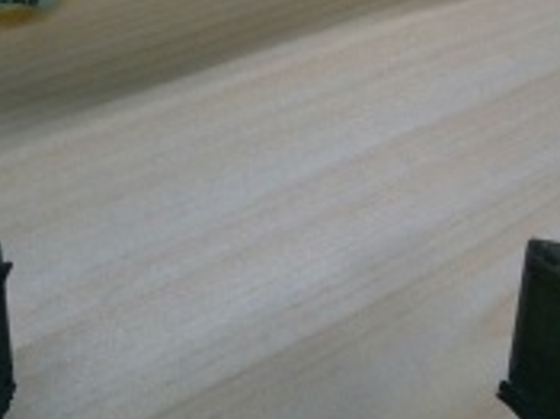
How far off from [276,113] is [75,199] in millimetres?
53

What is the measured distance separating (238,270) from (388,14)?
8.8 centimetres

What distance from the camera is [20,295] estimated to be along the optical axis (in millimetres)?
131

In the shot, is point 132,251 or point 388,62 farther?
point 388,62

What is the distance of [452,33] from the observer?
7.66 inches

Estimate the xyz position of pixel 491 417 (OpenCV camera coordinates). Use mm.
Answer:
(43, 43, 145)

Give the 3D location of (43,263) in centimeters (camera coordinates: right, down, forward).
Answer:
(-4.8, 1.1, 13.5)

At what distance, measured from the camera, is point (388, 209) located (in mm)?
162

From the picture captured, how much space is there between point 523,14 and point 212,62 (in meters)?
0.094

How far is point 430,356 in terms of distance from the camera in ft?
0.485

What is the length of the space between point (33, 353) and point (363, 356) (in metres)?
0.066

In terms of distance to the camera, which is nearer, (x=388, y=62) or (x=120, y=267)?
(x=120, y=267)

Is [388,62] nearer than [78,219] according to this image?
No

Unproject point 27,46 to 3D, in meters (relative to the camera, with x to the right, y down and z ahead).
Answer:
(-0.059, -0.038, 0.158)

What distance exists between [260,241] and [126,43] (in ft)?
0.195

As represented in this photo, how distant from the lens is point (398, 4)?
195mm

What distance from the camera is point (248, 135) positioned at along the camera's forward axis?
0.162 meters

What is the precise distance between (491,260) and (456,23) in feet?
0.232

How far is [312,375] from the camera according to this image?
139mm

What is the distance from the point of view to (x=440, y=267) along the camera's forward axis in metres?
0.159

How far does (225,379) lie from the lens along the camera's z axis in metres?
0.134
